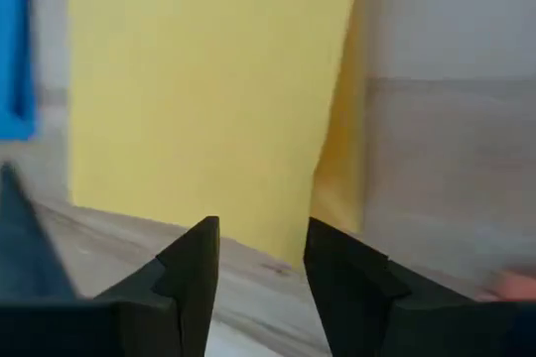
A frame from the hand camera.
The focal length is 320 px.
Q1. Check the wrist cam and decide if the hand goes up or down to aim at the yellow sheet at x=203, y=74. Answer in JSON.
A1. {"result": "up"}

Q2. How far in front of the end effector tip, along its axis, is the yellow sheet at x=203, y=74 (inches)? Answer in JSON.
A2. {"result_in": 3.6}

Q3. Sideways adjustment for the yellow sheet at x=203, y=74 (inches)? Answer in JSON. Count left as positive.
A3. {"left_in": 1.1}

